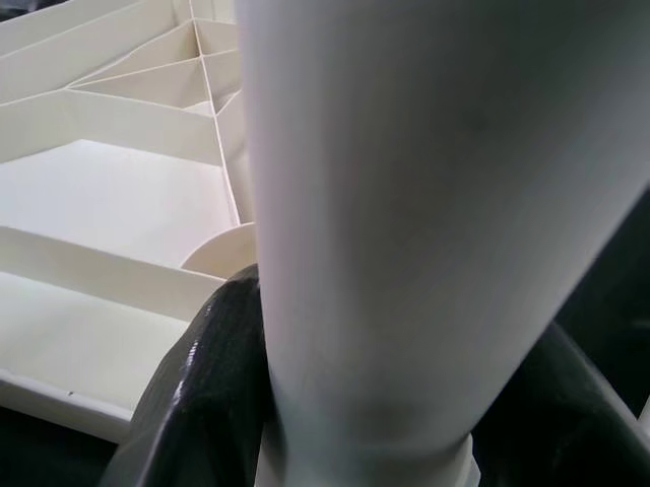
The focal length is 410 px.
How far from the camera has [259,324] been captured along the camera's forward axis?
0.063 m

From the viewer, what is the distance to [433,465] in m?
0.061

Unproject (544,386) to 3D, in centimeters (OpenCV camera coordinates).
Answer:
(3.0, 2.0, 5.6)

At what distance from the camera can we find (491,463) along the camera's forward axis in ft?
0.199

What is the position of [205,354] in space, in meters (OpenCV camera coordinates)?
(-0.017, 0.016, 0.058)

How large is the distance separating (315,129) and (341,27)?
0.036ft

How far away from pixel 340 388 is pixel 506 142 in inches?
1.43

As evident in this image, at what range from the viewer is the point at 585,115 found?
45 millimetres

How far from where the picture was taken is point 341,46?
4.4 cm

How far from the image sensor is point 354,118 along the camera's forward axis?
0.154 ft

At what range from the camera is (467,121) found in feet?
0.149

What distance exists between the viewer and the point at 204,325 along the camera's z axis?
62 mm

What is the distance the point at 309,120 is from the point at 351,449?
0.045 meters

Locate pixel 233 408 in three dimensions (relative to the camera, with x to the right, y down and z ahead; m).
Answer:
(-0.012, 0.023, 0.055)

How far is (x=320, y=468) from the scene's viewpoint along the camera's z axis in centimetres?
6.3

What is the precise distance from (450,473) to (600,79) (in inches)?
2.28

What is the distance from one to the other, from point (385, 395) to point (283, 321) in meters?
0.016
